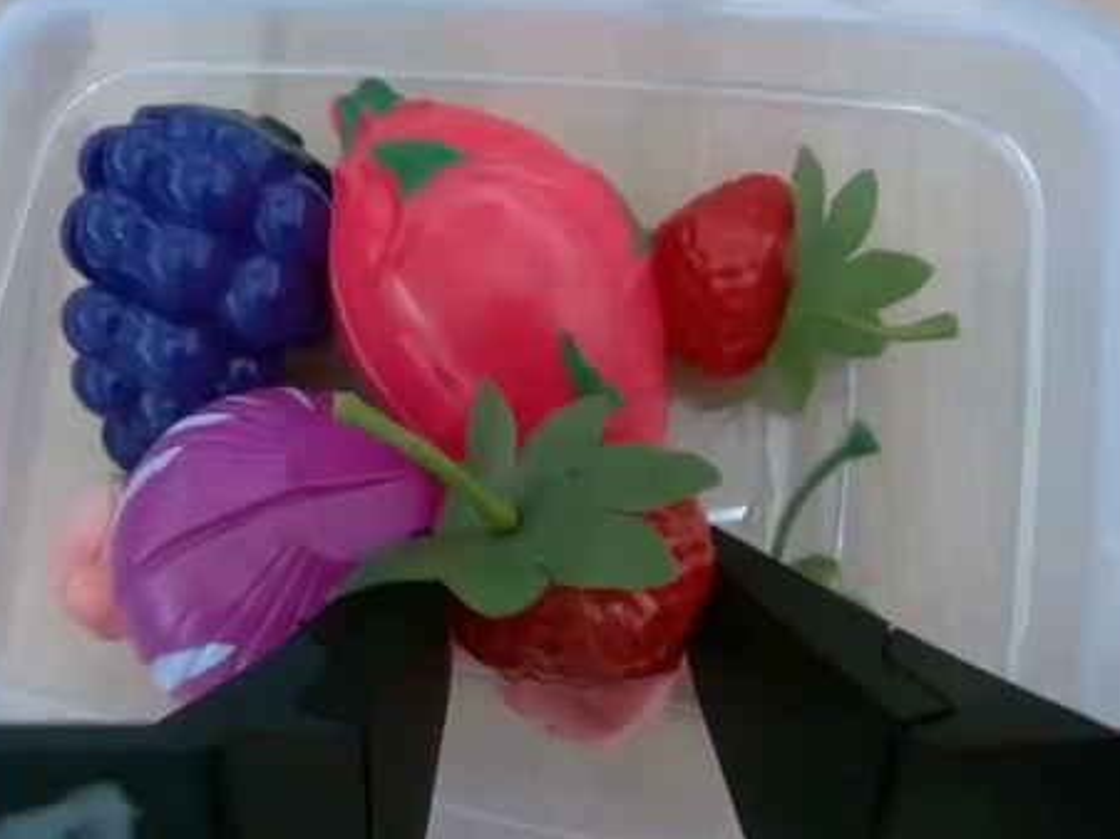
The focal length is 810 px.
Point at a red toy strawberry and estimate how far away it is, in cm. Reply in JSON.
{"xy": [773, 284], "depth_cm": 12.3}
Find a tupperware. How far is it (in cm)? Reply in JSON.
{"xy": [949, 83], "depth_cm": 15.0}
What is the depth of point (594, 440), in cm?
9.0
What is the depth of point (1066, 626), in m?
0.130
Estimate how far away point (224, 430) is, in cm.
11.3
